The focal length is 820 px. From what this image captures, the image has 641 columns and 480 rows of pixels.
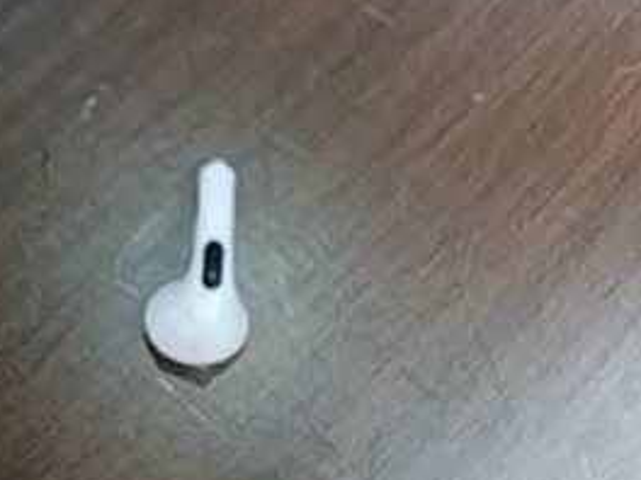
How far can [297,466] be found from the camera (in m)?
0.12

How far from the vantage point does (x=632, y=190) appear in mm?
149

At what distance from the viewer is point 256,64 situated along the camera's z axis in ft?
0.47

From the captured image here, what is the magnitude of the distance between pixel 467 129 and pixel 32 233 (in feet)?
0.26

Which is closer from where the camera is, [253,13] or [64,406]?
[64,406]

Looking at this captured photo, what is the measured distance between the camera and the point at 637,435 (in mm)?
134

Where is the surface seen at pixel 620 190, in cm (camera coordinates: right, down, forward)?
(5.7, -0.8, 14.8)

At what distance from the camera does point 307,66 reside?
0.14 m

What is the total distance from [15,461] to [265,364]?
0.136 ft

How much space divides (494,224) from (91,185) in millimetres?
69

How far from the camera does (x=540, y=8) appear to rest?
0.516 feet

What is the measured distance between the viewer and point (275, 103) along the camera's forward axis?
0.462ft

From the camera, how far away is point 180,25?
0.465ft

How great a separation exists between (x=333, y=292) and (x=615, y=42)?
81 millimetres

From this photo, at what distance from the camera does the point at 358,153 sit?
0.461 ft

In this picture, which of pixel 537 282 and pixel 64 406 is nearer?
pixel 64 406

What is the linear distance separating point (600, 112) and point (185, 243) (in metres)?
0.08

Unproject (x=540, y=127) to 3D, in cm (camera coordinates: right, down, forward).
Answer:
(4.1, -2.0, 14.9)

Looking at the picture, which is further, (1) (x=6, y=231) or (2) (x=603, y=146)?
(2) (x=603, y=146)

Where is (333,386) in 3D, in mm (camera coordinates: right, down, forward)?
(2, 23, 128)
